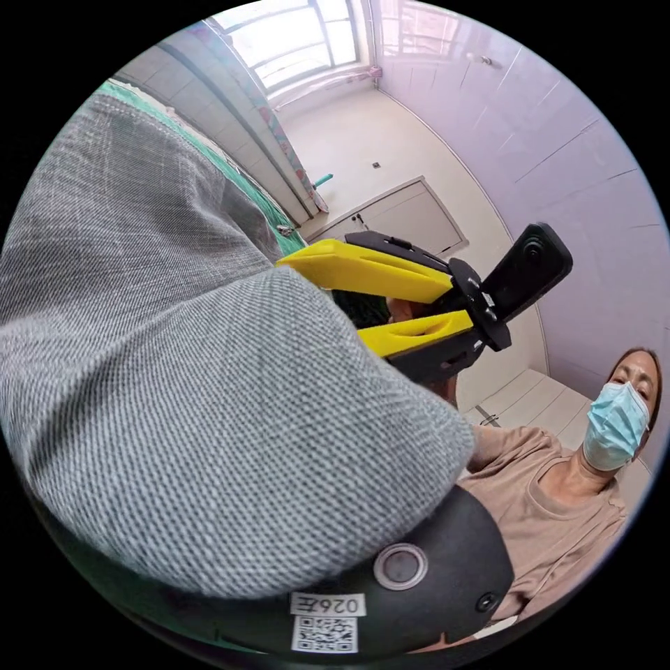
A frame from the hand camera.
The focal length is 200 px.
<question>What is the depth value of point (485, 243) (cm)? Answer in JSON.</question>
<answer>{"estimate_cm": 214}</answer>
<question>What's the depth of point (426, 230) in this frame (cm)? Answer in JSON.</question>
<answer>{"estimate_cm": 226}</answer>
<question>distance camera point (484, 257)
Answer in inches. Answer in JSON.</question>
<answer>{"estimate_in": 86}</answer>
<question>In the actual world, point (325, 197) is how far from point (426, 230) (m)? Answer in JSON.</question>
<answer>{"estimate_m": 1.46}</answer>
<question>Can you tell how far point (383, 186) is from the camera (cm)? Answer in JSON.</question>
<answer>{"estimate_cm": 220}</answer>
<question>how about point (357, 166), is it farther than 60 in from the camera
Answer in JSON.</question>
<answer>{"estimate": true}</answer>
